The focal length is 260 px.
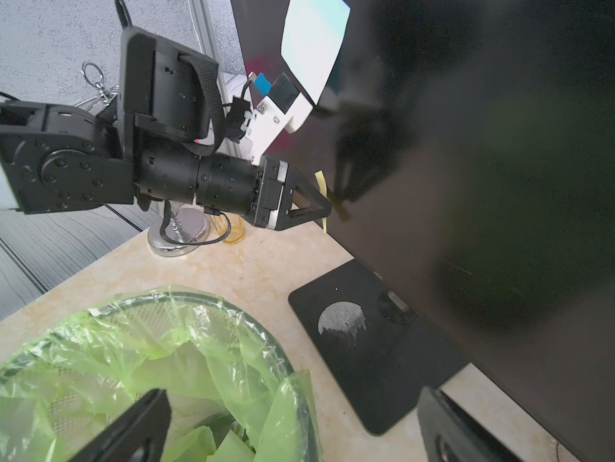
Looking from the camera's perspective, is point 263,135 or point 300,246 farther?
point 300,246

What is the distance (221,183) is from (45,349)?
0.570ft

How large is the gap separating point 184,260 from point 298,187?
1.344 ft

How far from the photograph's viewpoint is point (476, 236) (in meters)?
0.189

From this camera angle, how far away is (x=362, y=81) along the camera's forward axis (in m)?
0.215

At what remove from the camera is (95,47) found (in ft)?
1.566

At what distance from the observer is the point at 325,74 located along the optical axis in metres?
0.242

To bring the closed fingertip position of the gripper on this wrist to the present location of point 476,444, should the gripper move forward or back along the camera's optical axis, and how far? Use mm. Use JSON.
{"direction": "back", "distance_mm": 27}

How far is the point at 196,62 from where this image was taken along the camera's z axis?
19.6cm

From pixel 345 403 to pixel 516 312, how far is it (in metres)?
0.275

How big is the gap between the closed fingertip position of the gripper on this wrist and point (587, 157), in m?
0.160

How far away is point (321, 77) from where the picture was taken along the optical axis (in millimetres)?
247

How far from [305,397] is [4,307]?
2.444 feet

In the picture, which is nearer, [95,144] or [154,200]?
[95,144]

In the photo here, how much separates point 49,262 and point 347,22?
0.726 m

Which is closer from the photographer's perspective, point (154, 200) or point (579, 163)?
point (579, 163)

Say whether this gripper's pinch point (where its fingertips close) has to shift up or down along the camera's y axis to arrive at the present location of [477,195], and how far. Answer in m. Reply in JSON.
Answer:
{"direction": "up", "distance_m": 0.076}

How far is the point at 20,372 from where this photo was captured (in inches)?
6.56

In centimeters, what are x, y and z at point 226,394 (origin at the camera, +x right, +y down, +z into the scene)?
(-7.6, 14.2, 23.2)

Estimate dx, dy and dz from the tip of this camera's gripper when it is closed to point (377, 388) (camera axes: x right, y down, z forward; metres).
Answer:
(0.104, 0.158, 0.277)

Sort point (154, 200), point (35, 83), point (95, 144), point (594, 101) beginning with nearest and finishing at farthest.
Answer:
1. point (594, 101)
2. point (95, 144)
3. point (154, 200)
4. point (35, 83)

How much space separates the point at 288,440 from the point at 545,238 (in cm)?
18.0

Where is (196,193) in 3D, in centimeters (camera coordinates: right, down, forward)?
(-10.1, -3.1, 23.0)

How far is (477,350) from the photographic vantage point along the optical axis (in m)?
0.230

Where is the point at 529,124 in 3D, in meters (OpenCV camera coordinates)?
(0.114, -0.051, 0.140)

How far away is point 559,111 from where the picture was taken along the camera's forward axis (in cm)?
12.8

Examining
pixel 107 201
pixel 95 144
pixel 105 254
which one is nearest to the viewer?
pixel 95 144
